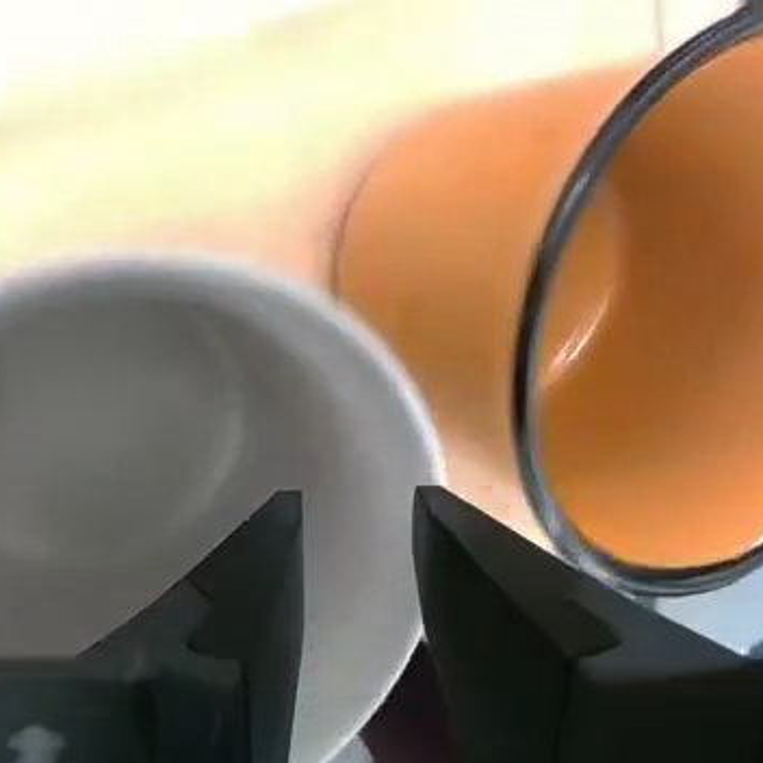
Query: Give the lateral move that would center the gripper on the mug near (46, 451).
[A] 7 cm to the left [B] 7 cm to the right
Result: A
Query: how far in front of the tool tip is the mug near (46, 451), along the approach
[A] 7 cm [B] 5 cm
Result: A
